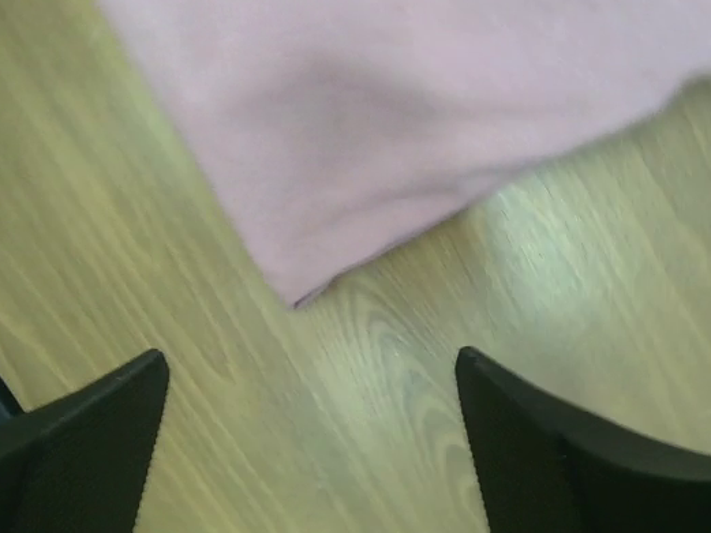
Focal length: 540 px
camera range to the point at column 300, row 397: 25.0 centimetres
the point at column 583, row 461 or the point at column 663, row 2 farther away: the point at column 663, row 2
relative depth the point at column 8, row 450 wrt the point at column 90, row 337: -17.7 centimetres
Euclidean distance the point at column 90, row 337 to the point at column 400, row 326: 15.1 centimetres
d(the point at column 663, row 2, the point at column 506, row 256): 10.5 centimetres
